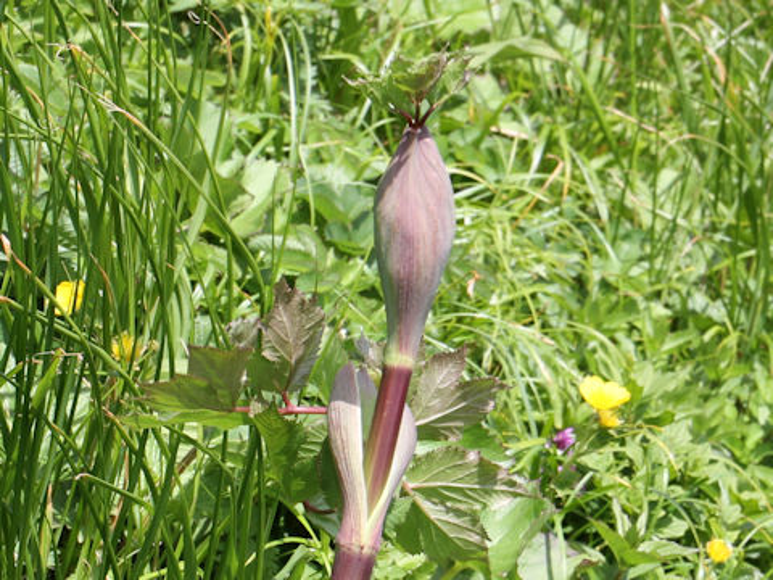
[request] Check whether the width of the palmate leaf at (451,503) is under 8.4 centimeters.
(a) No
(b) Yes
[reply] (b) Yes
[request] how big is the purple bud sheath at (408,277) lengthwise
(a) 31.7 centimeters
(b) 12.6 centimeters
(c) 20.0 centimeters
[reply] (b) 12.6 centimeters
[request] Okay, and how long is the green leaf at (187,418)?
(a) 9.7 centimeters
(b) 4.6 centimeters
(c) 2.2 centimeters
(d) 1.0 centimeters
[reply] (b) 4.6 centimeters
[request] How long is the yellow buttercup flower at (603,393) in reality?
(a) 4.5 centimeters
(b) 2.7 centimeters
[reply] (b) 2.7 centimeters
